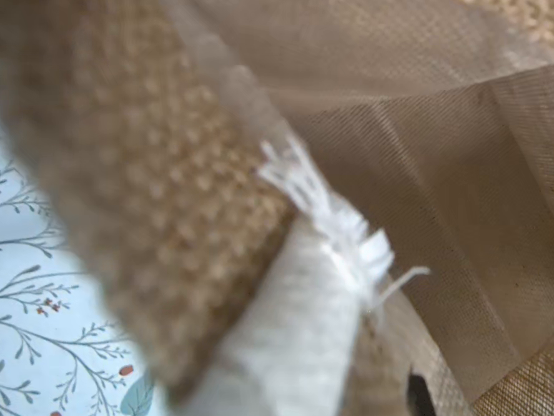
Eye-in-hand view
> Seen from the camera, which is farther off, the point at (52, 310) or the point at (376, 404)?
The point at (52, 310).
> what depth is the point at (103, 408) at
Approx. 12.4 inches.
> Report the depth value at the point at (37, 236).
Approx. 12.4 inches.
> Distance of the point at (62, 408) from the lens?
Approx. 12.6 inches.
